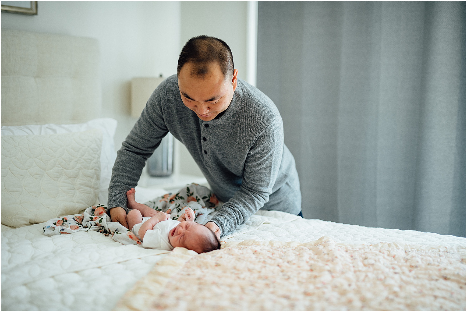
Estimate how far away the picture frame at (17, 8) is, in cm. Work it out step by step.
Edges: (1, 7), (37, 7)
Actual size ≈ 19.1 cm
Apparent size = 37 − 1 = 36 px
Focal length ≈ 340 px
Depth = focal length × actual size ÷ apparent size = 340 × 19.1 ÷ 36 = 180.4 cm
